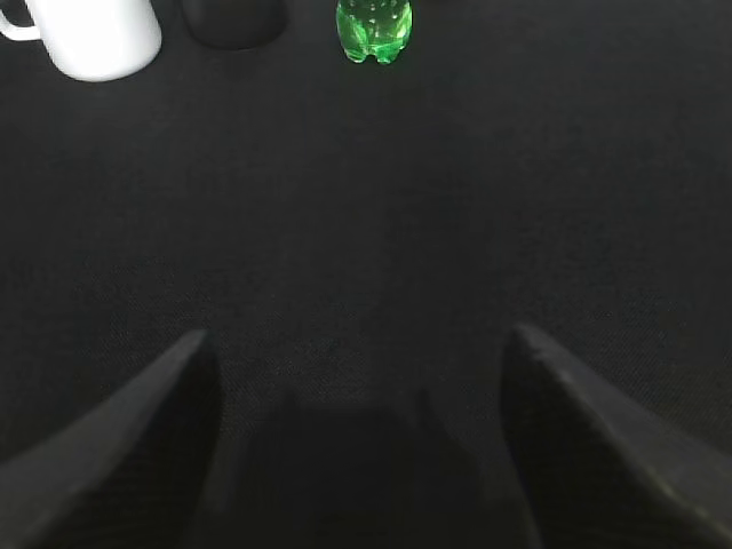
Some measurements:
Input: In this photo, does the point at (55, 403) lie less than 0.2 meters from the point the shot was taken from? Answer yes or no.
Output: no
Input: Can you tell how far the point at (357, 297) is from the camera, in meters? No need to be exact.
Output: 0.33
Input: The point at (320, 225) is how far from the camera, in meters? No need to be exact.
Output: 0.36
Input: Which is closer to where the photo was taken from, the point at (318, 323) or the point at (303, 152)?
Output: point at (318, 323)
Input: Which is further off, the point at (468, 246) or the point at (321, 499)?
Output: point at (468, 246)
